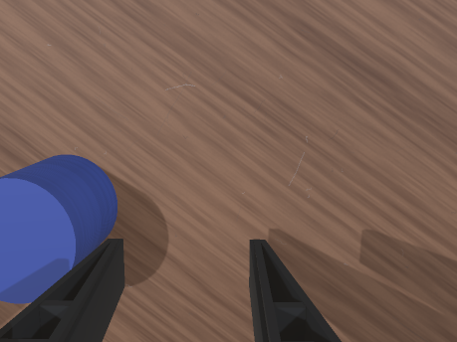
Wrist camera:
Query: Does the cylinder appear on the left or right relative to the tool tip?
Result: Going by the photo, left.
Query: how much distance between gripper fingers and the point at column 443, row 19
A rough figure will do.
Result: Close to 5 inches.
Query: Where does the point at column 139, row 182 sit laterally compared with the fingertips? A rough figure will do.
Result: About 1 inch to the left, I think.
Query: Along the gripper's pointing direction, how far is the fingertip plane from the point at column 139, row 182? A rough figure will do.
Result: 3 inches in the pointing direction.
